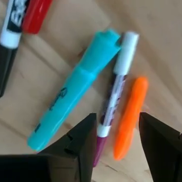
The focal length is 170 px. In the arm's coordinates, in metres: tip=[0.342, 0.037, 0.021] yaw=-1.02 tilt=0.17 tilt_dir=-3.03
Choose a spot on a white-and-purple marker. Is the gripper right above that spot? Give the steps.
White-and-purple marker: pixel (113, 93)
Going straight down, the gripper lands at: (119, 98)
Gap right in the picture ≈ -0.004 m
Gap up in the picture ≈ 0.005 m
Picture right, in the arm's axes = (cos(yaw), sin(yaw)) = (cos(-1.02), sin(-1.02)) = (0.523, -0.852)
Picture up, in the arm's axes = (-sin(yaw), cos(yaw)) = (0.852, 0.523)
Move = gap right * picture right + gap up * picture up = -0.004 * (0.523, -0.852) + 0.005 * (0.852, 0.523) = (0.002, 0.006) m
Target = tip + move = (0.342, 0.037) + (0.002, 0.006) = (0.344, 0.043) m
Length of the move = sqrt(0.002^2 + 0.006^2) = 0.006 m
Lined up (within 0.02 m)? 0.006 < 0.02, so yes
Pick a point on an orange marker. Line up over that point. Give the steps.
Orange marker: pixel (131, 116)
Going straight down, the gripper lands at: (119, 98)
Gap right in the picture ≈ 0.011 m
Gap up in the picture ≈ -0.018 m
Picture right, in the arm's axes = (cos(yaw), sin(yaw)) = (cos(-1.02), sin(-1.02)) = (0.523, -0.852)
Picture up, in the arm's axes = (-sin(yaw), cos(yaw)) = (0.852, 0.523)
Move = gap right * picture right + gap up * picture up = 0.011 * (0.523, -0.852) + (-0.018) * (0.852, 0.523) = (-0.010, -0.019) m
Target = tip + move = (0.342, 0.037) + (-0.010, -0.019) = (0.332, 0.018) m
Length of the move = sqrt((-0.010)^2 + (-0.019)^2) = 0.021 m
Lined up already (within 0.02 m)? 0.021 >= 0.02, so no
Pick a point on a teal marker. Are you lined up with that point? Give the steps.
Teal marker: pixel (73, 93)
Going straight down, the gripper lands at: (119, 98)
Gap right in the picture ≈ -0.034 m
Gap up in the picture ≈ 0.009 m
Picture right, in the arm's axes = (cos(yaw), sin(yaw)) = (cos(-1.02), sin(-1.02)) = (0.523, -0.852)
Picture up, in the arm's axes = (-sin(yaw), cos(yaw)) = (0.852, 0.523)
Move = gap right * picture right + gap up * picture up = -0.034 * (0.523, -0.852) + 0.009 * (0.852, 0.523) = (-0.010, 0.034) m
Target = tip + move = (0.342, 0.037) + (-0.010, 0.034) = (0.332, 0.071) m
Length of the move = sqrt((-0.010)^2 + 0.034^2) = 0.035 m
Lined up (within 0.02 m)? 0.035 >= 0.02, so no
